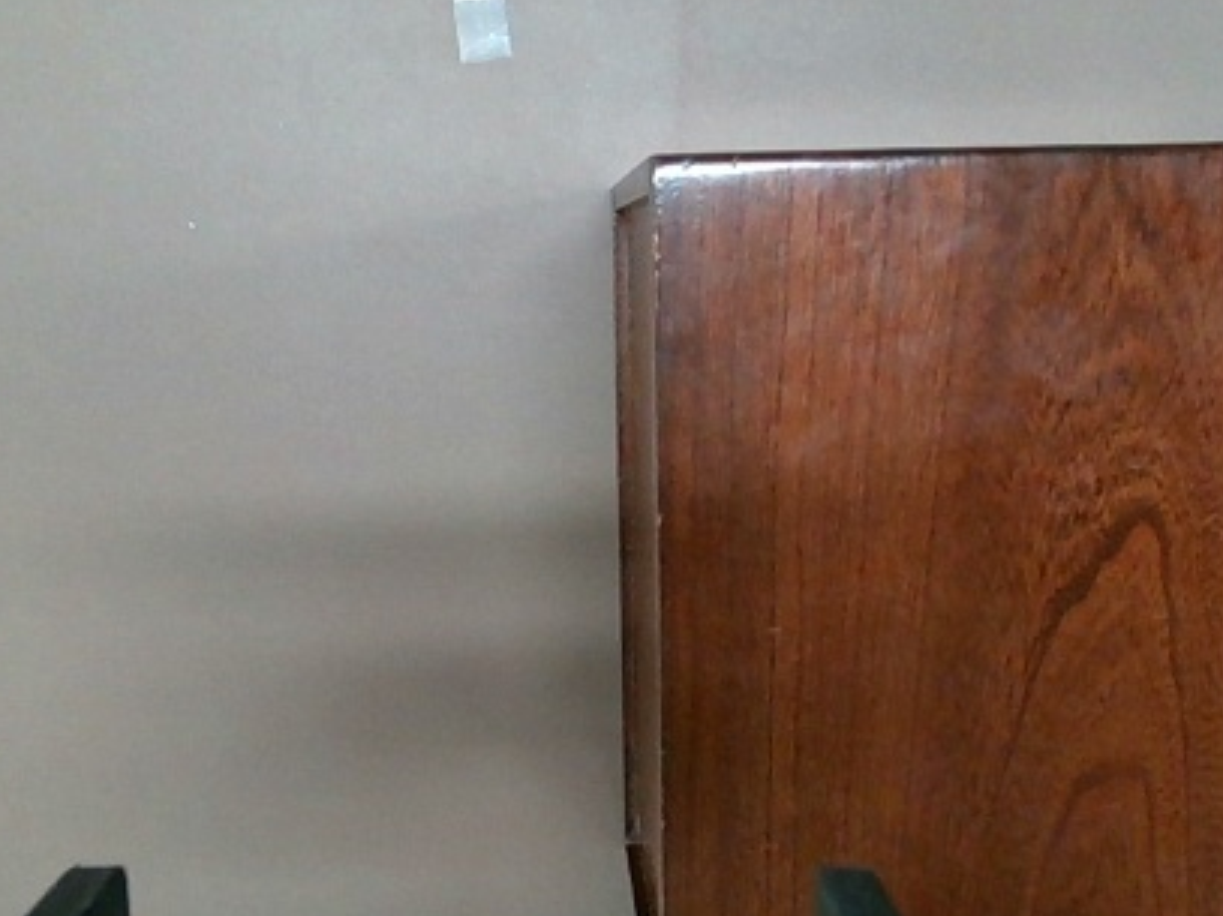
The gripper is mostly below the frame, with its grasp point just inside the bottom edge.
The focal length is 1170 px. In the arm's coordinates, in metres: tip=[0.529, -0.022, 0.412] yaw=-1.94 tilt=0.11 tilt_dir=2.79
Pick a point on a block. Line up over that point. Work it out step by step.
Block: at (1035, 458)
Spot straight below the gripper: (524, 414)
Offset right in the image ~ 0.168 m
Offset up in the image ~ 0.016 m (measured parallel to the ground, though from here the point appears below the landing spot)
Image right, in the arm's axes = (cos(yaw), sin(yaw)) = (cos(-1.94), sin(-1.94)) = (-0.361, -0.933)
Image up, in the arm's axes = (-sin(yaw), cos(yaw)) = (0.933, -0.361)
Move = offset right * image right + offset up * image up = 0.168 * (-0.361, -0.933) + 0.016 * (0.933, -0.361) = (-0.046, -0.163) m
Goal = tip + move = (0.529, -0.022) + (-0.046, -0.163) = (0.483, -0.185) m
Distance to move = sqrt((-0.046)**2 + (-0.163)**2) = 0.169 m
Already lined up (within 0.02 m)? 0.169 >= 0.02, so no
